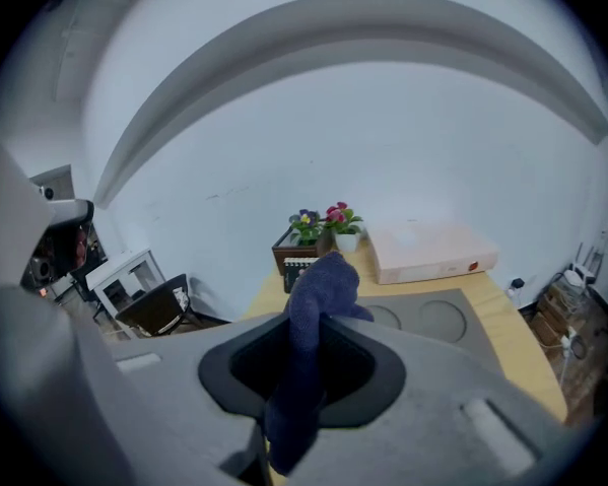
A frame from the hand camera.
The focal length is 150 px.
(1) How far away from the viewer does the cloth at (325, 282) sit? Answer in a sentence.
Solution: From the viewpoint of this photo, the cloth at (325, 282) is 9.9 cm away.
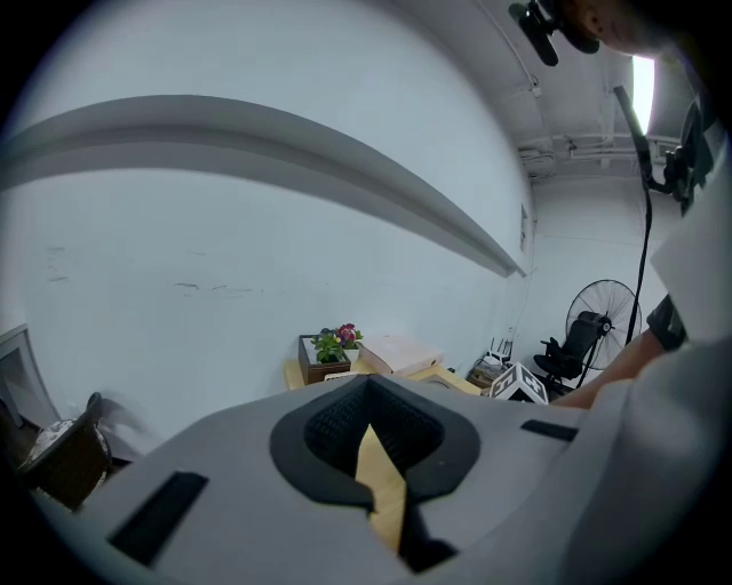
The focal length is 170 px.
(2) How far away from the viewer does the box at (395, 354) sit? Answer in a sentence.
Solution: From the viewpoint of this photo, the box at (395, 354) is 63.8 cm away.
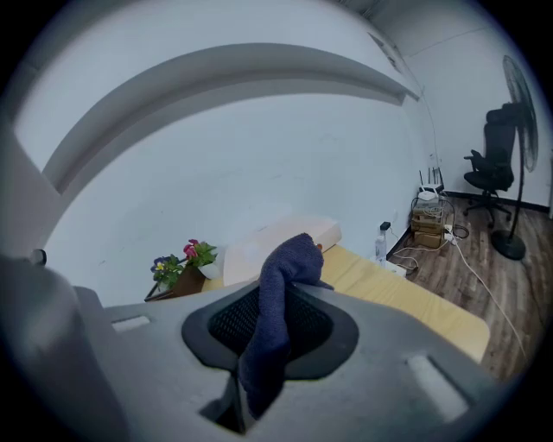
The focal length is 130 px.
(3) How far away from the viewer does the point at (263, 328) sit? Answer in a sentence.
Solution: From the viewpoint of this photo, the point at (263, 328) is 8.0 cm away.
